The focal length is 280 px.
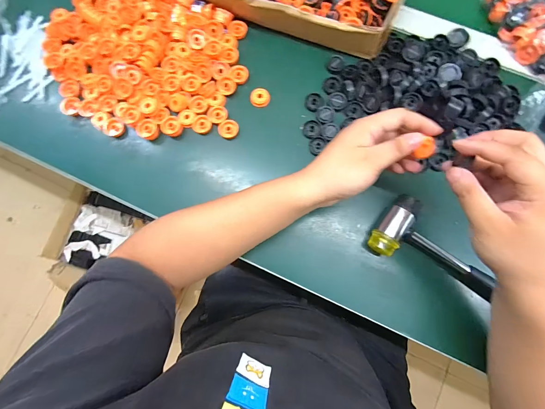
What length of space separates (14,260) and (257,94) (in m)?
1.447

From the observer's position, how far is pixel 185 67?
1.333 feet

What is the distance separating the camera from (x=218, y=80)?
0.406 metres

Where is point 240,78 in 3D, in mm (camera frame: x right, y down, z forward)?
(-46, -183, 413)

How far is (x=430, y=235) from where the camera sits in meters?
0.378

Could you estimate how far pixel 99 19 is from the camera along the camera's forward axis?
1.374 ft

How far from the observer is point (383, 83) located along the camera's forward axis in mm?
387

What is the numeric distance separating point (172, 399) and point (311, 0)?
1.628 feet

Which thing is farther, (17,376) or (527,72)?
(527,72)

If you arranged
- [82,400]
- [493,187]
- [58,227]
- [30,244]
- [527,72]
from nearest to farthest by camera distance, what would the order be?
[82,400], [493,187], [527,72], [58,227], [30,244]

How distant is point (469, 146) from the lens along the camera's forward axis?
0.797 feet

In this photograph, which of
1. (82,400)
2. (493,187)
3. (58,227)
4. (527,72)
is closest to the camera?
(82,400)

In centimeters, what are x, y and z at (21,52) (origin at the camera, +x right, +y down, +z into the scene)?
(-37.2, -22.6, 42.0)

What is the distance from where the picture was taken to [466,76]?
38.1 cm

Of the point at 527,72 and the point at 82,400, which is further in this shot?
the point at 527,72

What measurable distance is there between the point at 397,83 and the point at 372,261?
24.6 cm

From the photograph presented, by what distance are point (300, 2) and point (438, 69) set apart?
216 mm

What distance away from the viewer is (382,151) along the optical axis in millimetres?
275

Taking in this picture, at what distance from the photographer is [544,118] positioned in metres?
0.381

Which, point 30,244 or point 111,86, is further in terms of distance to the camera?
point 30,244

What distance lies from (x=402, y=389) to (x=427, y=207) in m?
0.314

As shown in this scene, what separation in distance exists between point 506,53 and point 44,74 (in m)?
0.670

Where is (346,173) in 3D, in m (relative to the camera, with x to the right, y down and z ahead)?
(0.073, -0.031, 0.279)
